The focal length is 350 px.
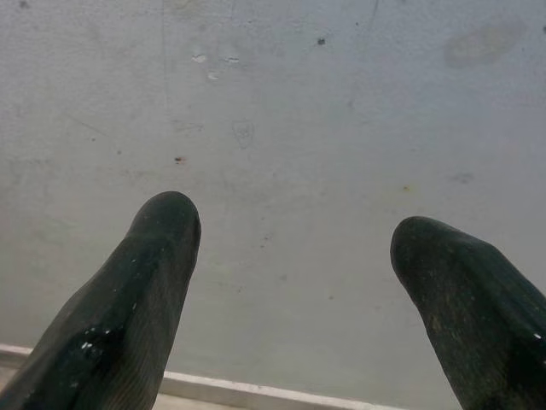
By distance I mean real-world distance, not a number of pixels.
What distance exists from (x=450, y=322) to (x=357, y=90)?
1.263ft

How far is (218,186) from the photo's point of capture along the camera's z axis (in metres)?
0.504

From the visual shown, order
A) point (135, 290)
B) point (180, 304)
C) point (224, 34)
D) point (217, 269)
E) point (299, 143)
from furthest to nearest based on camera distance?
1. point (217, 269)
2. point (299, 143)
3. point (224, 34)
4. point (180, 304)
5. point (135, 290)

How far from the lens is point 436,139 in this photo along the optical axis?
0.439 m

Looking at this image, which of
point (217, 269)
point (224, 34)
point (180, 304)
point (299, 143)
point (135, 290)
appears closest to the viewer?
point (135, 290)

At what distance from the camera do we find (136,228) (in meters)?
0.079

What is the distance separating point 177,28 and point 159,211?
0.387m

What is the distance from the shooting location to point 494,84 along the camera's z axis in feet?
1.314

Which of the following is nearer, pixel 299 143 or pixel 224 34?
pixel 224 34

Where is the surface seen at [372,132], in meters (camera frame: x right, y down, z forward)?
(0.124, -0.095, 0.442)

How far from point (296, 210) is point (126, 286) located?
456 millimetres

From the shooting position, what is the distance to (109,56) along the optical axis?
16.68 inches

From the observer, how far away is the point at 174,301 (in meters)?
0.079

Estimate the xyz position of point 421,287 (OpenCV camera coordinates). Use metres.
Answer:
(0.038, 0.021, 0.089)

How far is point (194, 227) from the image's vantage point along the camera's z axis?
0.313ft

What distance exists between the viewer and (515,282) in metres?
0.065

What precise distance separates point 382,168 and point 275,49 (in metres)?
0.208

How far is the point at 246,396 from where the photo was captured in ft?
2.540

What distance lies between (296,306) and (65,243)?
1.381ft

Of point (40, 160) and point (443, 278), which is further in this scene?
point (40, 160)

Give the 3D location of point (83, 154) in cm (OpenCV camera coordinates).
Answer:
(-28.5, -7.7, 49.9)

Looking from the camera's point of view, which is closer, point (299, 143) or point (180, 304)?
point (180, 304)
